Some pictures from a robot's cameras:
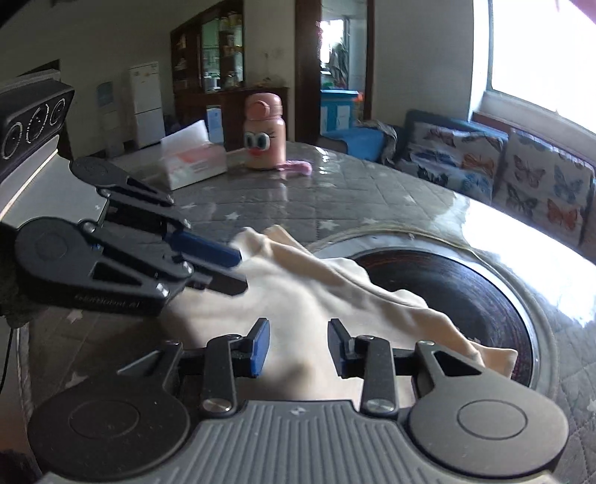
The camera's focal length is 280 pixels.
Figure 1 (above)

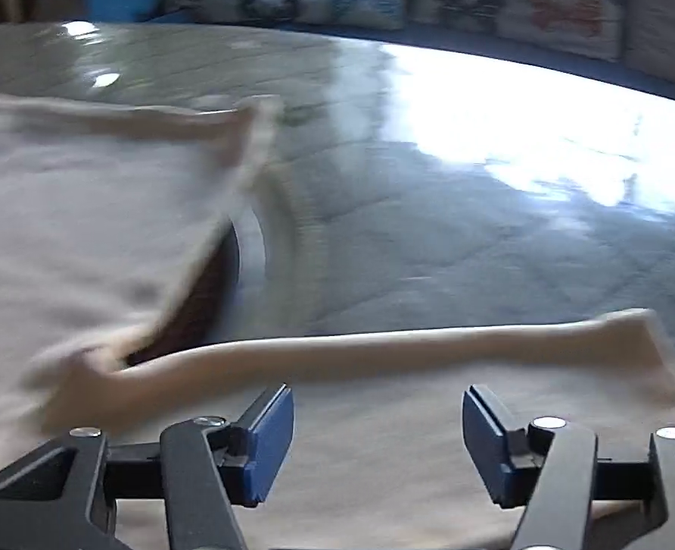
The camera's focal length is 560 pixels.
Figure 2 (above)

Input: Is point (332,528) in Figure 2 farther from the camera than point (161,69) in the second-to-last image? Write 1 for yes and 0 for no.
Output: 0
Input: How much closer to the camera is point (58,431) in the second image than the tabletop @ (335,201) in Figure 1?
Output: 23 centimeters
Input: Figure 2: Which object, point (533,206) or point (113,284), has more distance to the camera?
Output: point (533,206)
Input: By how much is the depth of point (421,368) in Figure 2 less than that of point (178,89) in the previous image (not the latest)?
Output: 344 centimeters
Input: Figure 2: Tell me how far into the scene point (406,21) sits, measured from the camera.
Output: about 149 centimeters
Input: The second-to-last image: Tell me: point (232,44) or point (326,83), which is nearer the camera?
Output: point (232,44)
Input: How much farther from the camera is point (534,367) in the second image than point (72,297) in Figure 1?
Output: 11 centimeters
